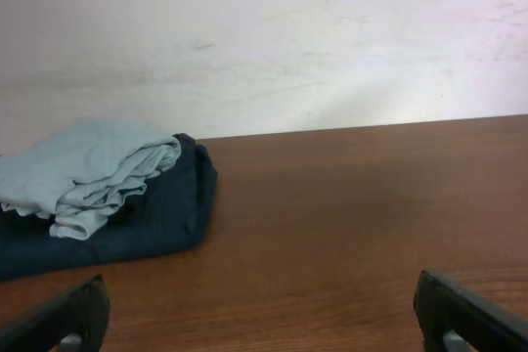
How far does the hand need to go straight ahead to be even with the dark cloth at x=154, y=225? 8.1 in
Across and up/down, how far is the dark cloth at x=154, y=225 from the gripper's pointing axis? 4.5 in to the left, 4.7 in down
